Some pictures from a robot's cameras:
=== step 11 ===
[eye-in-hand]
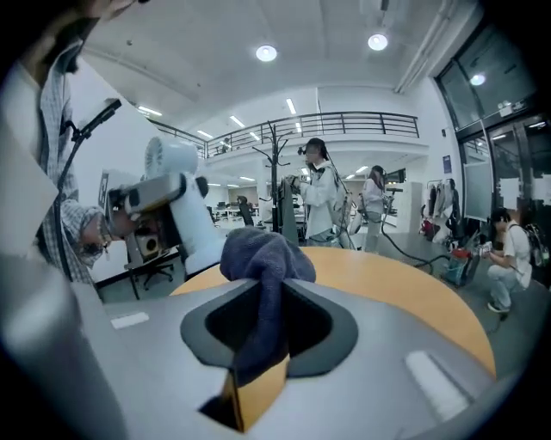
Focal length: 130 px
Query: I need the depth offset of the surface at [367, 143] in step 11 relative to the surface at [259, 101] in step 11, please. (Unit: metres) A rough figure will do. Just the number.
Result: -1.1
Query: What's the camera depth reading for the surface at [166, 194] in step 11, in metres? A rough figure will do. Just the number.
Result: 0.1
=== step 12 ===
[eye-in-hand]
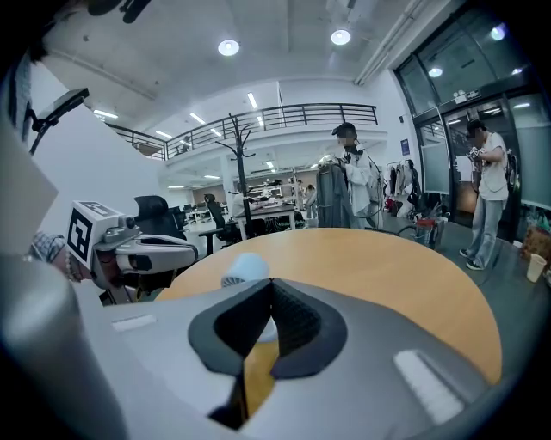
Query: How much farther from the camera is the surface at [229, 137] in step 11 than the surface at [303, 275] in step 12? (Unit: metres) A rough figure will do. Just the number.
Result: 3.9
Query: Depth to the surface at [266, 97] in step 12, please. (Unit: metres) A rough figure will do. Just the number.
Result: 3.6
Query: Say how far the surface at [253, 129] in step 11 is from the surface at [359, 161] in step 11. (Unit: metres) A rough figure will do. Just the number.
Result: 3.7
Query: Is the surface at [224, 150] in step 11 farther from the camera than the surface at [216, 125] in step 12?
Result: yes
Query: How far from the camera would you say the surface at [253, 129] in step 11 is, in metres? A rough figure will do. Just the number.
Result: 3.9
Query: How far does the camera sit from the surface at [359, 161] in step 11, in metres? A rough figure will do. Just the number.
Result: 3.6
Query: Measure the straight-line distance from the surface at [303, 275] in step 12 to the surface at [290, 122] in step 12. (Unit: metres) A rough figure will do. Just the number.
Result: 4.1
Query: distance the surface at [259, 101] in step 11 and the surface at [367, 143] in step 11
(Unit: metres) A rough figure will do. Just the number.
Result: 3.8
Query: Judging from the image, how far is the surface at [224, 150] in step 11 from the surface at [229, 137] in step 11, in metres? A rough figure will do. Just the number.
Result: 0.5
